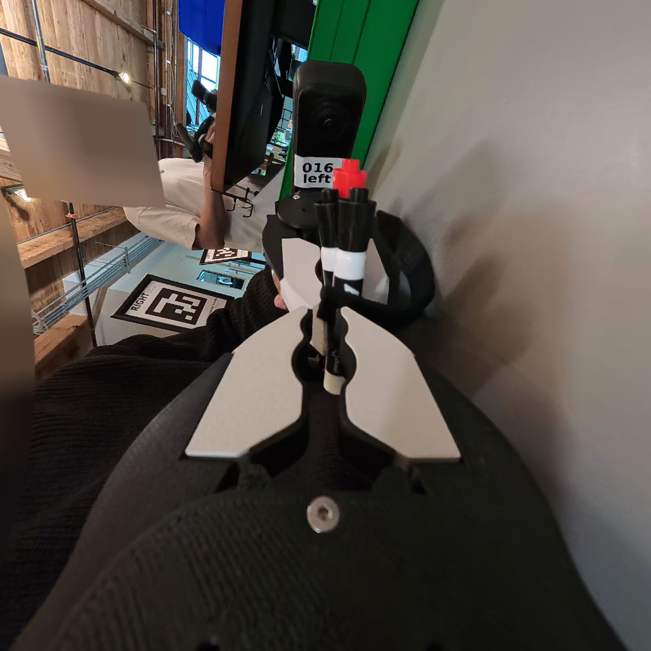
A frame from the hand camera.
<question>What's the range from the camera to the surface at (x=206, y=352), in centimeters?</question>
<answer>41.3</answer>
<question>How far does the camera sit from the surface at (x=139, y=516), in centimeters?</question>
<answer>5.3</answer>
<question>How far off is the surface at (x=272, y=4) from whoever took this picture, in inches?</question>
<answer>21.6</answer>
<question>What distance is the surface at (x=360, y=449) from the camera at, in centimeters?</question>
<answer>7.1</answer>
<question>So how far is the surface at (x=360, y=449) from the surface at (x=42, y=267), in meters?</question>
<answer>4.866</answer>
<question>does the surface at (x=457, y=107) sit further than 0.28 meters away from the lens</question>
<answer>no</answer>
